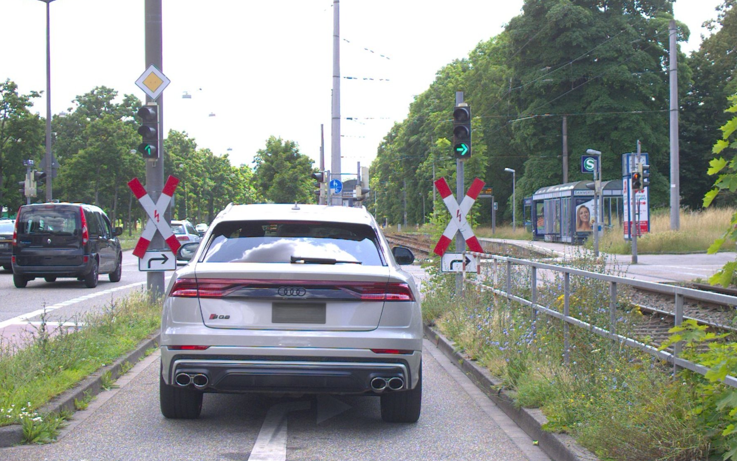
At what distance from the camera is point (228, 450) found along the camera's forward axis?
9.46m

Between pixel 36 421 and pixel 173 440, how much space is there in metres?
0.94

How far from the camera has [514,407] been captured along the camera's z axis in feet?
38.0

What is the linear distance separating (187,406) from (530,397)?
105 inches

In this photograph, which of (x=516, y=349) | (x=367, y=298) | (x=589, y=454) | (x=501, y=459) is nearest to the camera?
(x=589, y=454)

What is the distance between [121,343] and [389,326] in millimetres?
6045

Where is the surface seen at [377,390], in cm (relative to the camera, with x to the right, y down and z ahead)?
(6, 110, 984)

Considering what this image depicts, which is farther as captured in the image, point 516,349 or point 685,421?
point 516,349

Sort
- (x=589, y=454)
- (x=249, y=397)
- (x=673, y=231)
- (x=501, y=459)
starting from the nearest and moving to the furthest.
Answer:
1. (x=589, y=454)
2. (x=501, y=459)
3. (x=249, y=397)
4. (x=673, y=231)

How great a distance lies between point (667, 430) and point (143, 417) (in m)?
4.49

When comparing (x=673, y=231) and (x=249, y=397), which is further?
(x=673, y=231)

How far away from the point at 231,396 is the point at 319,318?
3.84 feet

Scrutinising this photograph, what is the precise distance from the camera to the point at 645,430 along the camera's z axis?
7.75 meters

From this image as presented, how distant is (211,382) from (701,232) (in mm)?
44751

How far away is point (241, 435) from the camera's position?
398 inches

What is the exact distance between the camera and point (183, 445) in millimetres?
9672

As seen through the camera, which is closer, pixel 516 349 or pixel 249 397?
pixel 249 397

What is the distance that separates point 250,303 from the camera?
994 centimetres

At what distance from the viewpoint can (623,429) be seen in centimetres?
773

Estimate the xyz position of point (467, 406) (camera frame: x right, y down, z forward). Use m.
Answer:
(0.85, 1.48, 12.06)

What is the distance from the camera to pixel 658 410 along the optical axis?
8.27 m

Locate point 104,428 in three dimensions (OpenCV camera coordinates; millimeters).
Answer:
(-1929, 1433, 10319)

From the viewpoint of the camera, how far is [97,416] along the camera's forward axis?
11015 mm
